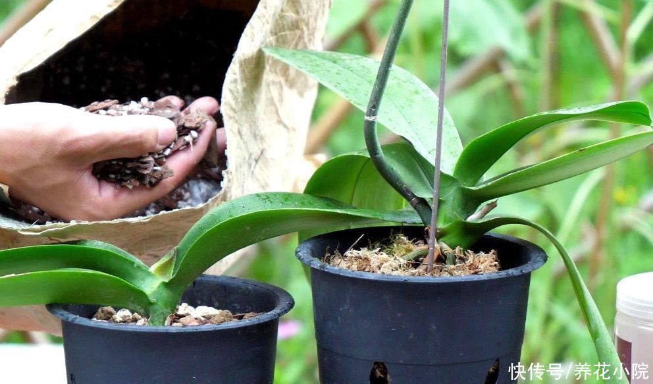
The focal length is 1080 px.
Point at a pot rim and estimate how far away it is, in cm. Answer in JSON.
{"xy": [399, 278], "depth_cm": 56.2}
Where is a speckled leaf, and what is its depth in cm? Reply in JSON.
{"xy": [396, 103], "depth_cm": 65.6}
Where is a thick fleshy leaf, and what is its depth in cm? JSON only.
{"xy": [265, 226], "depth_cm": 59.7}
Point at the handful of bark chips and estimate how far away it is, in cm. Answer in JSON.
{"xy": [151, 161], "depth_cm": 63.0}
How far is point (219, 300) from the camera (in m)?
0.656
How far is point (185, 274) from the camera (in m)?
0.604
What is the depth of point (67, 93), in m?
0.751
